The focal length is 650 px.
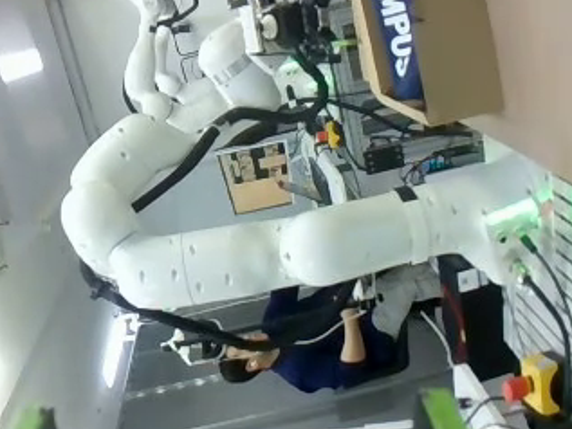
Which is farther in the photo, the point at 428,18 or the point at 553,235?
the point at 553,235

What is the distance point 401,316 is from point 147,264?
193.7cm

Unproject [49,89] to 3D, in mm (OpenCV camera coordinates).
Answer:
(-1899, -1039, 4954)

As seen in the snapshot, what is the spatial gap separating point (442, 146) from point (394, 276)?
1.944 ft

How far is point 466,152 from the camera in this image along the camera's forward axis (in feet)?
8.339

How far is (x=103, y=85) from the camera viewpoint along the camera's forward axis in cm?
594.6

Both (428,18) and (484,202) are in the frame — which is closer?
(428,18)

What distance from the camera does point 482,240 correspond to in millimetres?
920

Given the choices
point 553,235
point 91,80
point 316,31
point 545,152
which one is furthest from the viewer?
point 91,80

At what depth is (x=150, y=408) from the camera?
4.375m

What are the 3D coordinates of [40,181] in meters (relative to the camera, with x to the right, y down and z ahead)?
(-1.714, -0.245, 4.314)

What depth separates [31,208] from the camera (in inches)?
157.34

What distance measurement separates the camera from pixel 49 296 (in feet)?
12.845

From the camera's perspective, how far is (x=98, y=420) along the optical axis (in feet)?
13.452

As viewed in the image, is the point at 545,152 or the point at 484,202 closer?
the point at 545,152

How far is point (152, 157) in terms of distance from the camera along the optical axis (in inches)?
42.46

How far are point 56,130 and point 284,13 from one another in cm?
429.3

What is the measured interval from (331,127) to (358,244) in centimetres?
166.5

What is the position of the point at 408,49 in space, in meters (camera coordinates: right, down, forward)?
(0.140, -0.184, 0.704)

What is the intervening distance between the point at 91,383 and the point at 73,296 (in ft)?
2.049

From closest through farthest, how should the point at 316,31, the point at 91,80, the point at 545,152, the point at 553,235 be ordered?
the point at 545,152 < the point at 553,235 < the point at 316,31 < the point at 91,80

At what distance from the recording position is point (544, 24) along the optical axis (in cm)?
50.9

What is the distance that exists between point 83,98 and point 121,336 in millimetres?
2363
